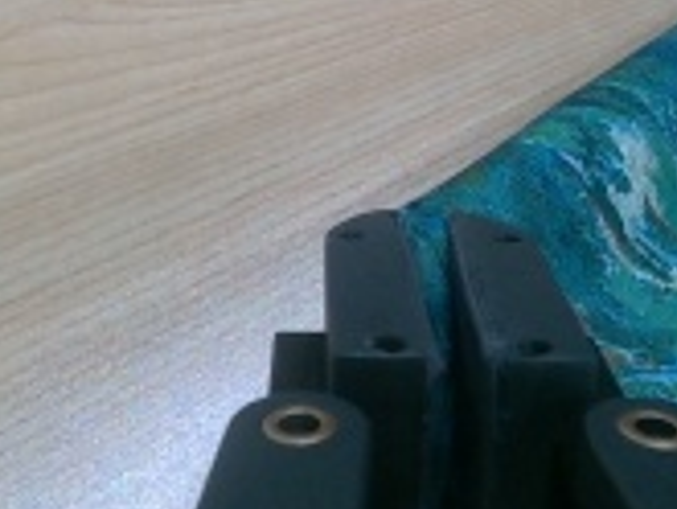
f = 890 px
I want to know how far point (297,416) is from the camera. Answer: 76 mm
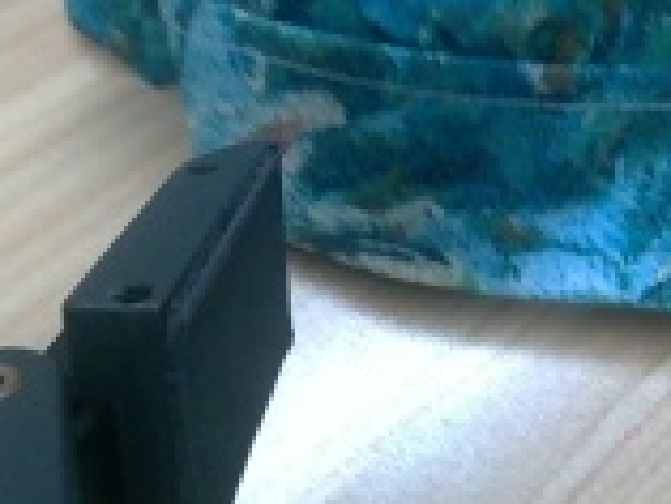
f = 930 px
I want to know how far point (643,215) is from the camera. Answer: 142 mm
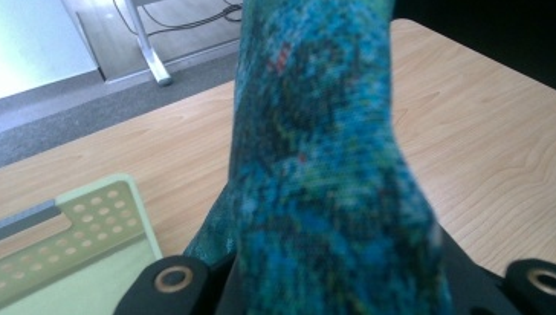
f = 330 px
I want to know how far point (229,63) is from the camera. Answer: 1778 mm
